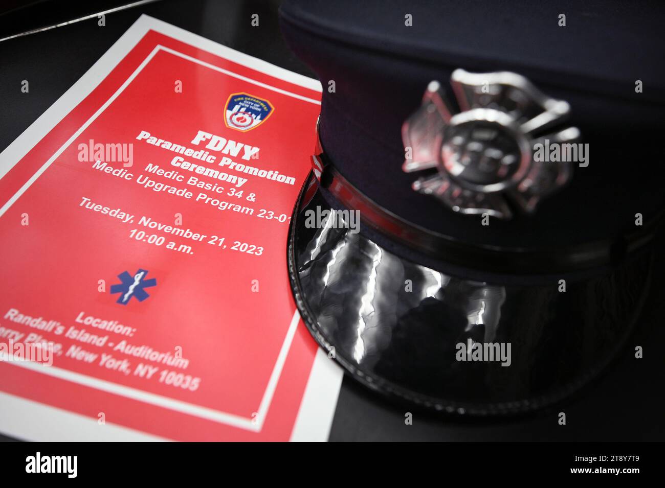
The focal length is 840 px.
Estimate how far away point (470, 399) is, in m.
0.38
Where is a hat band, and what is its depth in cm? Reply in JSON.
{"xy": [476, 251], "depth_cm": 36.3}
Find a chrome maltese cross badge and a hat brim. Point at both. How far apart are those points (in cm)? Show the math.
Chrome maltese cross badge: at (487, 143), depth ≈ 31.0 cm
Hat brim: at (452, 312), depth ≈ 38.8 cm
Offset in the image plane ≈ 6.9 cm
Depth offset = 38.8 - 31.0 = 7.8 cm
Distance = √(offset in the image plane² + depth offset²) = √(6.9² + 7.8²) = 10.4 cm
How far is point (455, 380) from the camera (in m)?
0.39
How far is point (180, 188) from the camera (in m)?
0.46
